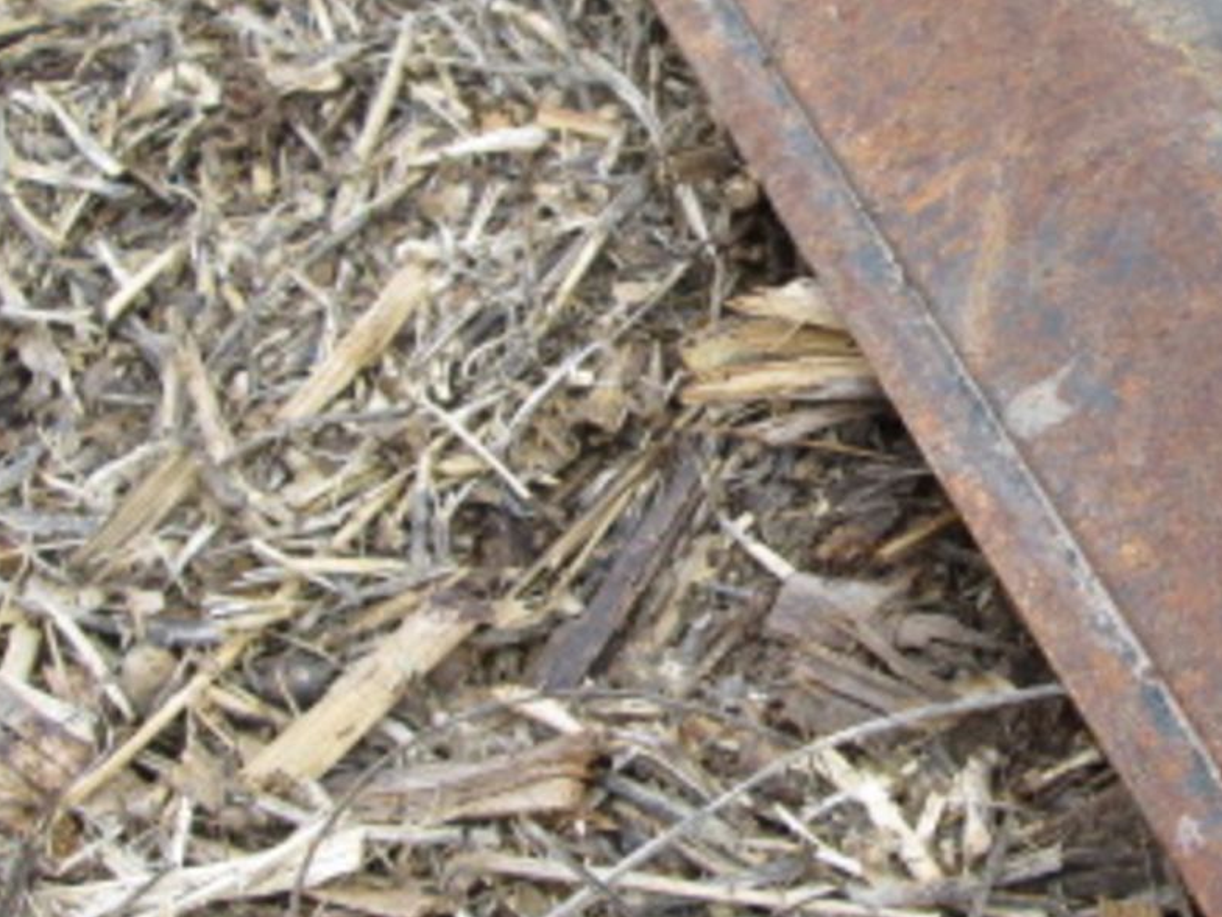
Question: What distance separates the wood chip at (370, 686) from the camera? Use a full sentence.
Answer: The wood chip at (370, 686) appears at a camera distance of 0.635 meters.

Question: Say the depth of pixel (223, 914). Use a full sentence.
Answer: From the look of it, pixel (223, 914) is 0.606 meters from the camera.

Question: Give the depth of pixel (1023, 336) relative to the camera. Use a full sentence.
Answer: The camera is separated from pixel (1023, 336) by 0.581 meters.

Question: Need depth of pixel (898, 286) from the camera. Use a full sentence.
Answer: Pixel (898, 286) appears at a camera distance of 0.598 meters.

